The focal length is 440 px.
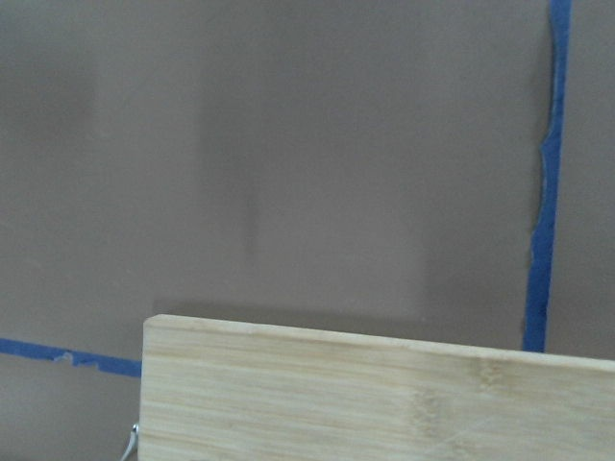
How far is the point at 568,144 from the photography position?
0.217 m

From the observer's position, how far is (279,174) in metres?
0.254

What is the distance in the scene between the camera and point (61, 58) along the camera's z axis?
28.8 centimetres

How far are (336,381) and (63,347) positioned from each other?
0.185m

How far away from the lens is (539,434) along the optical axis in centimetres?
20.9

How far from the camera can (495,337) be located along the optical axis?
8.96 inches

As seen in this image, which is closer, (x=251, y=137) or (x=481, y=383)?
(x=481, y=383)

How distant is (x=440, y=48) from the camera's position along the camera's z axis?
232 mm

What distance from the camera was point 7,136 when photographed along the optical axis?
0.983 ft

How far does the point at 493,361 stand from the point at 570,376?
0.110ft

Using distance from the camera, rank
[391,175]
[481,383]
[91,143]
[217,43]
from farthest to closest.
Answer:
1. [91,143]
2. [217,43]
3. [391,175]
4. [481,383]

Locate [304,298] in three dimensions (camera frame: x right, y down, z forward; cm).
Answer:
(-0.3, 3.9, 25.1)

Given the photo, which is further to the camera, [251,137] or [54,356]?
[54,356]

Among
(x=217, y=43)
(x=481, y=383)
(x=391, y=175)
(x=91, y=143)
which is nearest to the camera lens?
(x=481, y=383)

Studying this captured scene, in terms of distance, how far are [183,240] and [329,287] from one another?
0.094 metres

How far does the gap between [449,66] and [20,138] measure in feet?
0.902

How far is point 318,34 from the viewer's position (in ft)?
0.811

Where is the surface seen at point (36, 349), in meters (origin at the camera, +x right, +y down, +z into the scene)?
(-0.182, 0.080, 0.296)

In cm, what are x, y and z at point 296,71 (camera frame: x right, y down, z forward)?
(-0.7, -8.9, 25.1)

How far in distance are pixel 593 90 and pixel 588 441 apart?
16.6cm

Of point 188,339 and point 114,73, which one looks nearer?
point 188,339

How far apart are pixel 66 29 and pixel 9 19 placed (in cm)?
4.8

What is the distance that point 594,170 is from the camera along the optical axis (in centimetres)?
21.5
